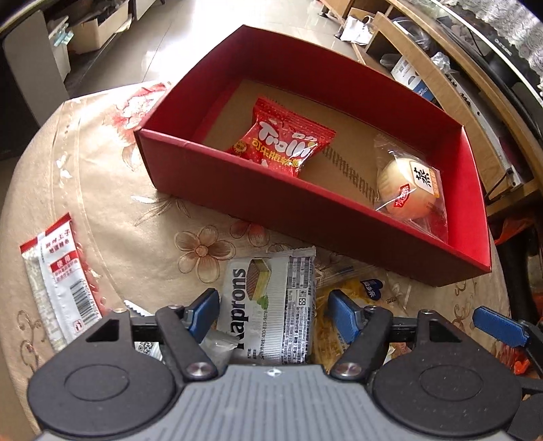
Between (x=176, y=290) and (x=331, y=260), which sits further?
(x=331, y=260)

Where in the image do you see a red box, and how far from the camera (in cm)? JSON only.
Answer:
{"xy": [258, 190], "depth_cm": 14.5}

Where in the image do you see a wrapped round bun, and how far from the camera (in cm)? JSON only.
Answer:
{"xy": [407, 188], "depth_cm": 18.7}

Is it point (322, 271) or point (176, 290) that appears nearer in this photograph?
point (176, 290)

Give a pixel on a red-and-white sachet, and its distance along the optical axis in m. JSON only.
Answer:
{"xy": [58, 274], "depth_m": 0.133}

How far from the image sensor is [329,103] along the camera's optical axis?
0.832ft

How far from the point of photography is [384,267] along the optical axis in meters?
0.200

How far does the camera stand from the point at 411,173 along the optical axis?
190mm

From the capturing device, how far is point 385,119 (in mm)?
249

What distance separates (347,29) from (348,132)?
33.82 inches

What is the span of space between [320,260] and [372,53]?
2.857 ft

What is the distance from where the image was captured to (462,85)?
37.1 centimetres

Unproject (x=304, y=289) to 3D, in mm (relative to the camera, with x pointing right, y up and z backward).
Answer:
(17, -30, -136)

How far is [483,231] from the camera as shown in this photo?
0.546ft

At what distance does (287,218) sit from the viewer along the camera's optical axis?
0.166 m

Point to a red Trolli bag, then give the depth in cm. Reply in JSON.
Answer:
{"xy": [283, 144], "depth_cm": 20.3}

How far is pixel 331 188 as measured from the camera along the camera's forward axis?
217mm

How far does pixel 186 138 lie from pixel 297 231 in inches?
4.69

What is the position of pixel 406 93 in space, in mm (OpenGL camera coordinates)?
(141, 152, -212)

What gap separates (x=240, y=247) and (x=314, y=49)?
0.680ft

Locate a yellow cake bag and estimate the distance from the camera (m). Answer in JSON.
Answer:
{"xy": [353, 288], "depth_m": 0.169}
